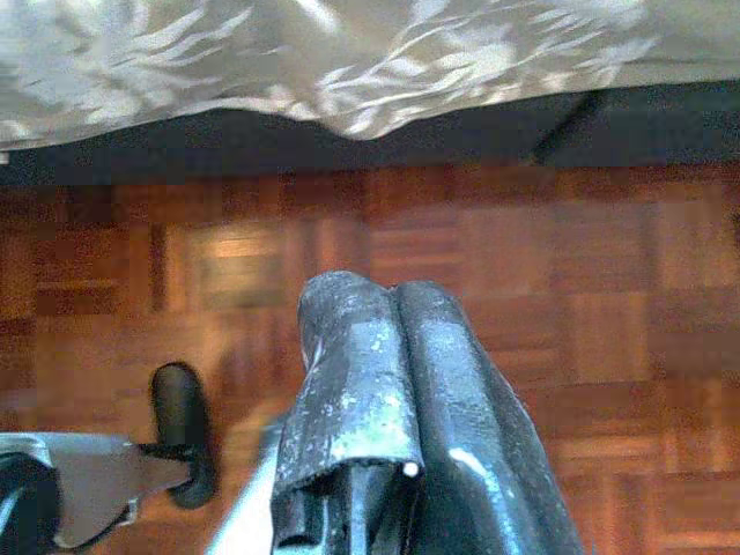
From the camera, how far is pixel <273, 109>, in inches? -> 16.4
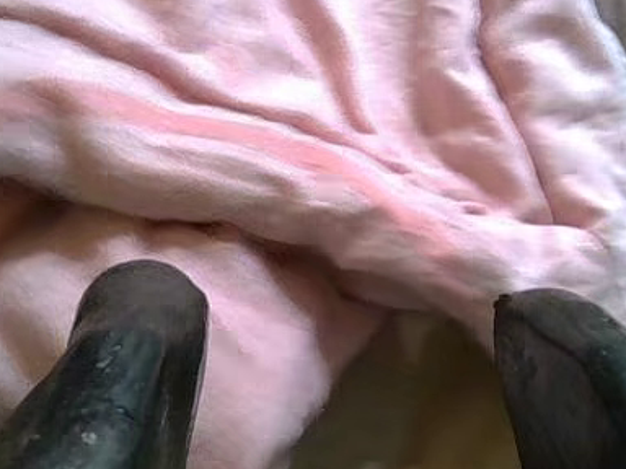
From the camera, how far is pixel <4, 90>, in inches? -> 5.6
